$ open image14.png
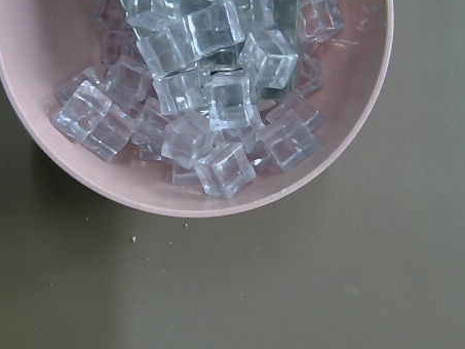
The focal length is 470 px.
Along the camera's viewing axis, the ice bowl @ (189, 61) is 24 cm out.
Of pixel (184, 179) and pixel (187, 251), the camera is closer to pixel (184, 179).
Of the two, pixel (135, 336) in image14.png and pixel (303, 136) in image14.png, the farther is pixel (135, 336) in image14.png.
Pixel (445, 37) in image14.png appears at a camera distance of 35 cm.
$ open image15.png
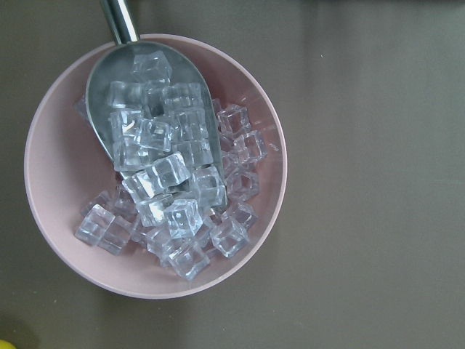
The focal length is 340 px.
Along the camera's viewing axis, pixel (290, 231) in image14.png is 34 cm out.
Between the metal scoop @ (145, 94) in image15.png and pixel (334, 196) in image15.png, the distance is 21 cm.
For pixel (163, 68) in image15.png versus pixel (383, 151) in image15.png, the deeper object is pixel (383, 151) in image15.png.
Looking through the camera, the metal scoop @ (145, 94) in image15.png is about 27 cm away.
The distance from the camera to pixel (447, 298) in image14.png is 36 cm.
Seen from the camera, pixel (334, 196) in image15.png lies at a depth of 35 cm.
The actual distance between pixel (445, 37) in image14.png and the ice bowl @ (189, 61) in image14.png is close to 21 cm.
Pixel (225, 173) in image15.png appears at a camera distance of 30 cm.
